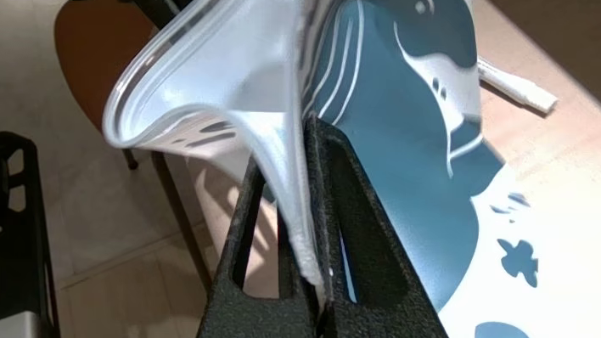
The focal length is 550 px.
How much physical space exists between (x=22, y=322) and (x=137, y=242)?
776mm

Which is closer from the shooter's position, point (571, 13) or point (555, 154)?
point (555, 154)

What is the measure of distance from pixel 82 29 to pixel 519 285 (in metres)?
0.836

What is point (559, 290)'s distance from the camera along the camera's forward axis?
245mm

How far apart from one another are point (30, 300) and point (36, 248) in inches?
2.11

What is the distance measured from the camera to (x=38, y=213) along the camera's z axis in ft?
1.719

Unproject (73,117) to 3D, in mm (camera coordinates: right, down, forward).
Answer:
(-637, -145, 1469)

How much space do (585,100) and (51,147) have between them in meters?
1.392

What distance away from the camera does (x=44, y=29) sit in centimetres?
173.5

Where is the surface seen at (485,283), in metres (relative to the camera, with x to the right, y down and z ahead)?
(0.081, 0.050, 0.250)

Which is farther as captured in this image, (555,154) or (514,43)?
(514,43)

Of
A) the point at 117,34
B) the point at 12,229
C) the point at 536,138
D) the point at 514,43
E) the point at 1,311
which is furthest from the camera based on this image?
the point at 117,34

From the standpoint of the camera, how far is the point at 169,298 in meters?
1.112

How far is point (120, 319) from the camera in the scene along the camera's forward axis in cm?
110.2

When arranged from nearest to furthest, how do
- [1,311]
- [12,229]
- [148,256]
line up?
[1,311] → [12,229] → [148,256]

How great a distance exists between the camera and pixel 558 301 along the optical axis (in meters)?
0.242

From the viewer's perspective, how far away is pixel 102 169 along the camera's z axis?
52.89 inches

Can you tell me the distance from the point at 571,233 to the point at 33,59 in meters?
1.741

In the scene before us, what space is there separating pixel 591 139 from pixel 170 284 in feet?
3.205

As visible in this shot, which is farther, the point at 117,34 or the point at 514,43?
the point at 117,34

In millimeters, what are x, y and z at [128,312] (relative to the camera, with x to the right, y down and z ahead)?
(-357, 296, 1106)

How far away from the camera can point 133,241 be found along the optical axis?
3.953 feet

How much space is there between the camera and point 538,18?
0.338 metres
